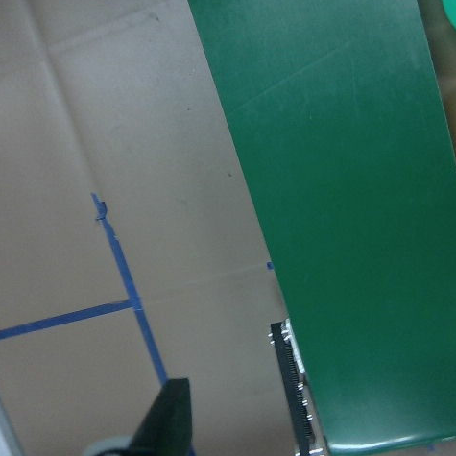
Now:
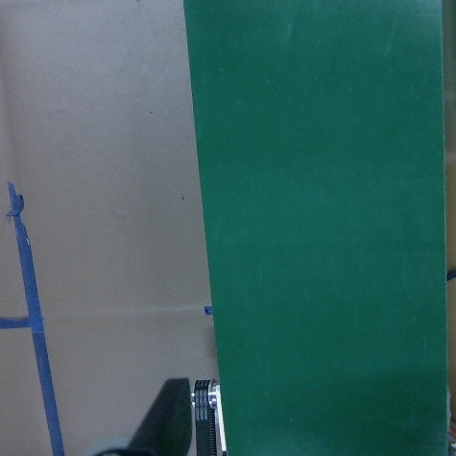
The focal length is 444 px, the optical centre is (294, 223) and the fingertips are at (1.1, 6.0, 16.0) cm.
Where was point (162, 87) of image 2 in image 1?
[193, 86]
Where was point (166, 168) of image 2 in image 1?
[210, 153]
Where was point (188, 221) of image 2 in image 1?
[237, 193]
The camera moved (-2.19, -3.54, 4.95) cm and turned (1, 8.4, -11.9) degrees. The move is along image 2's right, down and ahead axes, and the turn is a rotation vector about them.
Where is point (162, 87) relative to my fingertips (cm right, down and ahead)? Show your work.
Same point in image 1: (193, 86)
Lens distortion: small
With the camera's turn undone = (193, 86) rotated by (-1, -8.4, 11.9) degrees = (154, 64)
Disparity in y = 64 - 87 = -23 px
Pixels from centre = 64 - 223 = -159 px
Depth = (focal length × move down - pixels from centre × move ahead) / disparity = (444 × (-3.54) - (-159) × 4.95) / (-23) = (-1571.76 - (-787.05)) / (-23) = -784.71 / (-23) = 34.1 cm
Right of the camera = (x - centre x) × depth / focal length = (162 - 294) × 34.1 / 444 = -10.1 cm
Down from the camera = (y - centre y) × depth / focal length = (87 - 223) × 34.1 / 444 = -10.4 cm
Offset = (right, down, depth) - fingertips = (-10.1, -10.4, 34.1) - (1.1, 6.0, 16.0) = (-11.2, -16.4, 18.1) cm
Would closing now pinch that exact spot? no
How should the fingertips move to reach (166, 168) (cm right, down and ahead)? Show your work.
Same point in image 1: (210, 153)
Lens distortion: small
With the camera's turn undone = (210, 153) rotated by (-1, -8.4, 11.9) degrees = (157, 135)
Disparity in y = 135 - 168 = -33 px
Pixels from centre = 135 - 223 = -88 px
Depth = (focal length × move down - pixels from centre × move ahead) / disparity = (444 × (-3.54) - (-88) × 4.95) / (-33) = (-1571.76 - (-435.6)) / (-33) = -1136.16 / (-33) = 34.4 cm
Right of the camera = (x - centre x) × depth / focal length = (166 - 294) × 34.4 / 444 = -9.9 cm
Down from the camera = (y - centre y) × depth / focal length = (168 - 223) × 34.4 / 444 = -4.3 cm
Offset = (right, down, depth) - fingertips = (-9.9, -4.3, 34.4) - (1.1, 6.0, 16.0) = (-11.0, -10.3, 18.4) cm
Would closing now pinch that exact spot? no
